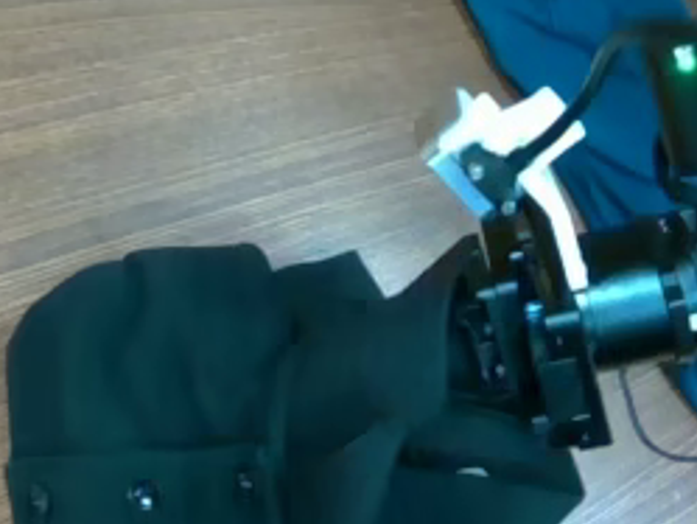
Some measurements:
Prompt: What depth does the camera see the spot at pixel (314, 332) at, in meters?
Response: 0.395 m

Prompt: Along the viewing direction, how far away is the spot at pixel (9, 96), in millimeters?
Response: 414 mm

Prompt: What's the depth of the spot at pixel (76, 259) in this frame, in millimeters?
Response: 401 mm

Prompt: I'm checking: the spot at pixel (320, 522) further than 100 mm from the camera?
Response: yes

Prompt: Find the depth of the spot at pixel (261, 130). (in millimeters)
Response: 489 mm

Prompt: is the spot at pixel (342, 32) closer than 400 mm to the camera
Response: no

